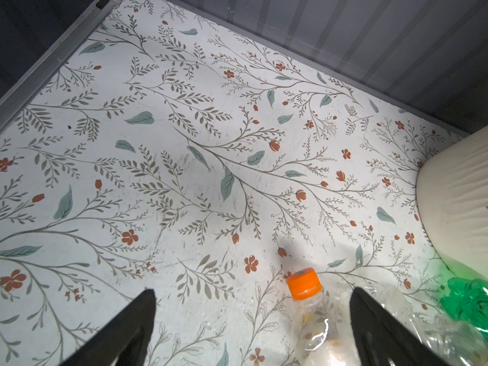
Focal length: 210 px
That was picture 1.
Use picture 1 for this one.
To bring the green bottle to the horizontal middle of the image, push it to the left.
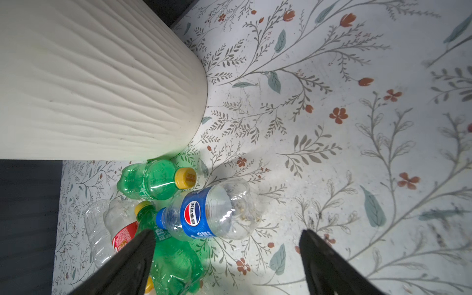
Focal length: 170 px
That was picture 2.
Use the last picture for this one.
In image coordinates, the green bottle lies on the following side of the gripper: left.
